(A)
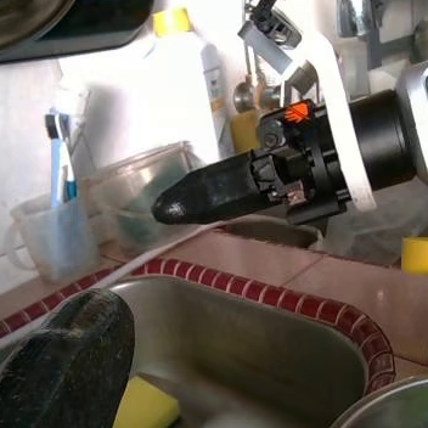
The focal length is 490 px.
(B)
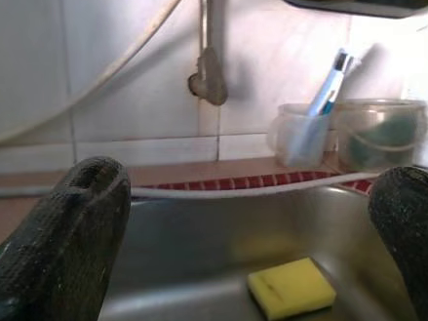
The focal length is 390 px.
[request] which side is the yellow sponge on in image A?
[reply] left
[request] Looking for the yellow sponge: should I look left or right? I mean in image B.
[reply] right
